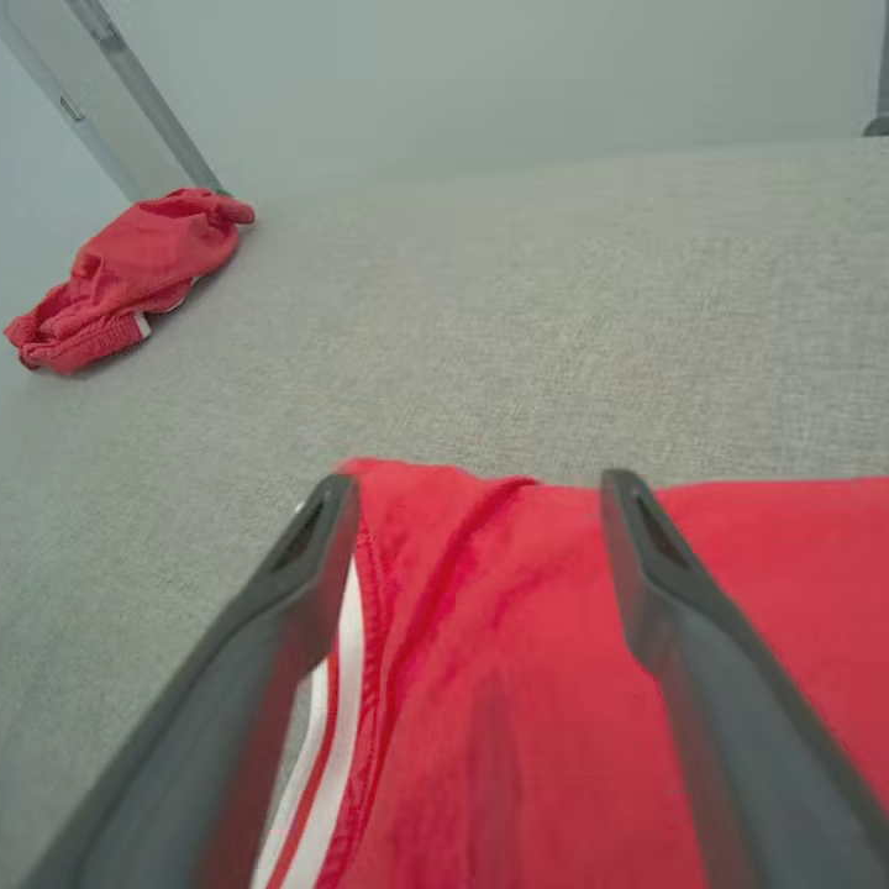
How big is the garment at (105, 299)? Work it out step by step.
Physical span ≈ 19.0 cm
Edges: (33, 368), (217, 193)
Span in pixels = √((217 - 33)² + (368 - 193)²) = 254 px
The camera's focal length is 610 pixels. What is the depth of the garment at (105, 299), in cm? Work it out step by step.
Distance = focal length · physical span / span in pixels = 610 · 19.0 / 254 = 45.6 cm
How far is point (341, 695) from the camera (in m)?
0.17
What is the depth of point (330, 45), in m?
0.73
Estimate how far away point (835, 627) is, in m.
0.14
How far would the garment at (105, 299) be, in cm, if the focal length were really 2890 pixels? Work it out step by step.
Distance = focal length · physical span / span in pixels = 2890 · 19.0 / 254 = 216.2 cm
